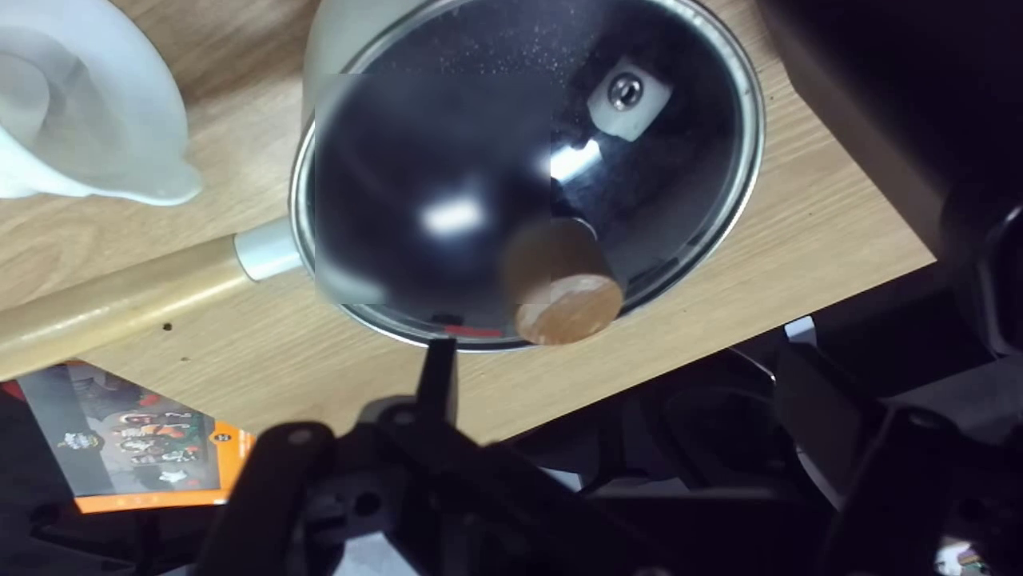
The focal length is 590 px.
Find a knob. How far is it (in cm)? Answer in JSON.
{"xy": [569, 310], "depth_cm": 18.1}
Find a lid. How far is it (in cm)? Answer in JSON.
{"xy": [679, 184], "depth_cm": 21.1}
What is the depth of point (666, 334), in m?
0.46
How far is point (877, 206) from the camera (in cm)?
39.4
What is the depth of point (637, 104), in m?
0.18
